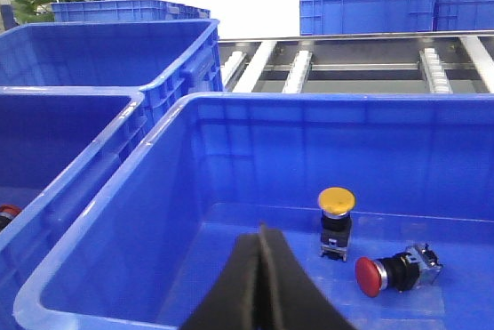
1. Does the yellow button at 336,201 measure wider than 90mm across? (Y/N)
N
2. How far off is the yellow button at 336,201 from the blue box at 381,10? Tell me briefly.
As the crow flies, the blue box at 381,10 to the yellow button at 336,201 is 1147mm.
